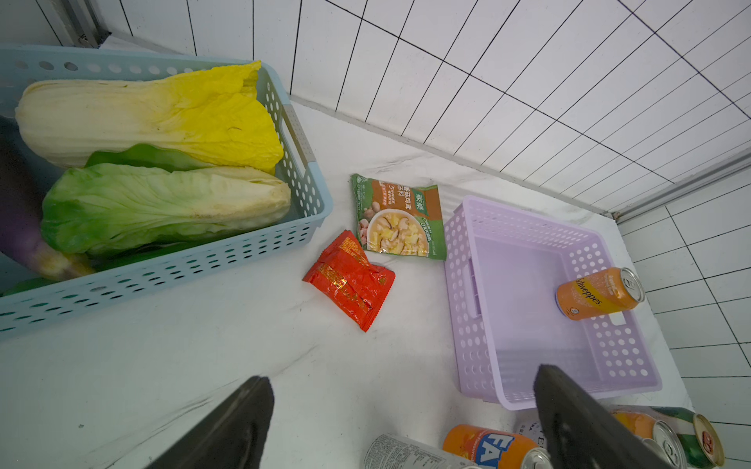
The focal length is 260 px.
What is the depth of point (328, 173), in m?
0.402
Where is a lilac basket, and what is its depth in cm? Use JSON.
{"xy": [517, 253], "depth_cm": 50.1}
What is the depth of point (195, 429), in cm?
6.4
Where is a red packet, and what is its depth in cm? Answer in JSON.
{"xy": [356, 282], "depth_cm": 32.6}
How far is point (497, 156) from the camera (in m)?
0.577
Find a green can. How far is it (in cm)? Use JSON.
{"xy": [692, 427], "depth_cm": 32.8}
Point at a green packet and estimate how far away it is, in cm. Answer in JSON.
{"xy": [397, 212], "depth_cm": 40.8}
